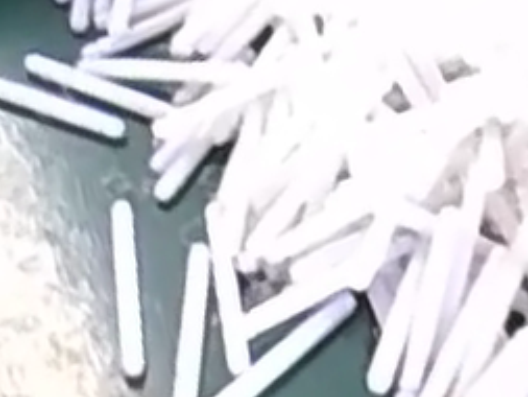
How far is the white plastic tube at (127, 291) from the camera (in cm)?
41.0
